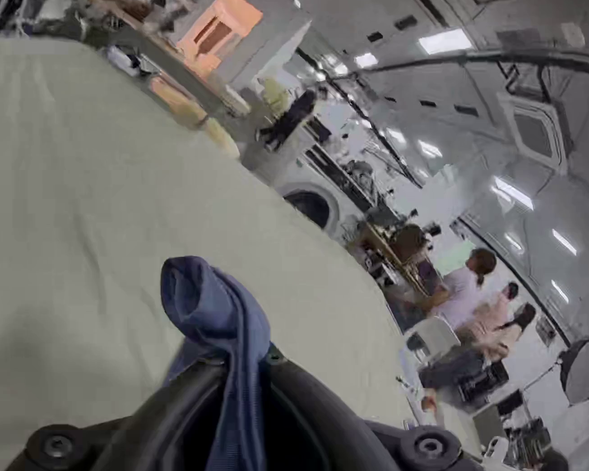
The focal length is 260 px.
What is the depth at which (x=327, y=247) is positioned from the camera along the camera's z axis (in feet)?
3.516

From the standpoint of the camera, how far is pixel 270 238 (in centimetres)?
66.4

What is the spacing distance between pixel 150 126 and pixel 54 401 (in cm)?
64.6

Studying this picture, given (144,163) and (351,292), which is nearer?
(144,163)

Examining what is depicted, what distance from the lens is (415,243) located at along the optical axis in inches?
69.13

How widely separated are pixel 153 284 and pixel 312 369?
0.311 metres

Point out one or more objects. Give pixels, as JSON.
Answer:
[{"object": "shirt", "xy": [216, 302]}]

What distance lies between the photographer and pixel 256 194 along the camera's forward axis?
33.03 inches

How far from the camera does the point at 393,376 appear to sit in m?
0.712

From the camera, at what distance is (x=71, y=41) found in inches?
19.17

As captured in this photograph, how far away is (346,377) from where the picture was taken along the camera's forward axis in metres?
0.496

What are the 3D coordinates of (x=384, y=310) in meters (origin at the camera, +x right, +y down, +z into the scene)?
(0.426, 0.342, 1.130)

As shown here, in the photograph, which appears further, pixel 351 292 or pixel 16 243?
pixel 351 292

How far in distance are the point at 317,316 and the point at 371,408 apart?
260mm

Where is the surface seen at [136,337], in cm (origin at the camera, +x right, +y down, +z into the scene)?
(-15.7, 10.8, 21.6)

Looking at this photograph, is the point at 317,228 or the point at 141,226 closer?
the point at 141,226

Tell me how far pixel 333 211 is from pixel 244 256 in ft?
3.884

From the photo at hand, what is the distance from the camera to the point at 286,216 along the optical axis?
91.3cm
